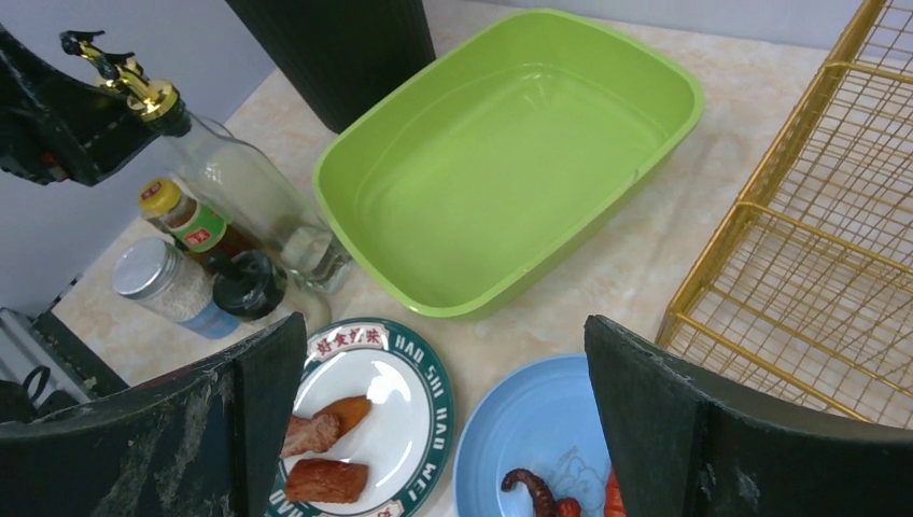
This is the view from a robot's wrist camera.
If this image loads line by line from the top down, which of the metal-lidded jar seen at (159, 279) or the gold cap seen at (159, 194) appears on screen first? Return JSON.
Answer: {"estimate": "the gold cap"}
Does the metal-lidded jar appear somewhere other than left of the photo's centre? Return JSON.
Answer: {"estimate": "no"}
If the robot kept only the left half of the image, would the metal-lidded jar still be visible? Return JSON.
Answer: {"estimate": "yes"}
